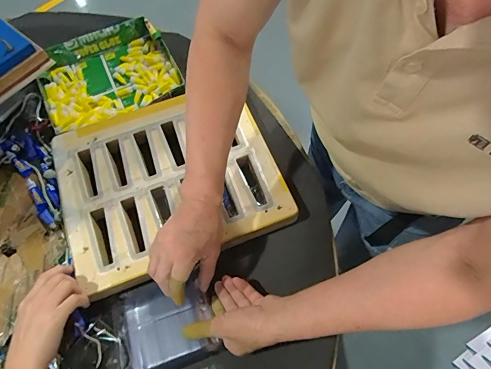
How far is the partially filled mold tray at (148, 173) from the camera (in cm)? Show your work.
Endpoints: (63, 224), (266, 143)
True size ≈ 36.6 cm
Size in the image = sqrt((266 - 63)^2 + (224 - 143)^2) = 219 px
Focal length ≈ 350 px
Depth = focal length * true size / size in the image = 350 * 36.6 / 219 = 58.5 cm
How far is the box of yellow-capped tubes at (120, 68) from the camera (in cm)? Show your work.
Endpoints: (42, 95), (170, 52)
True size ≈ 26.9 cm
Size in the image = sqrt((170 - 42)^2 + (95 - 52)^2) = 135 px
Depth = focal length * true size / size in the image = 350 * 26.9 / 135 = 69.7 cm
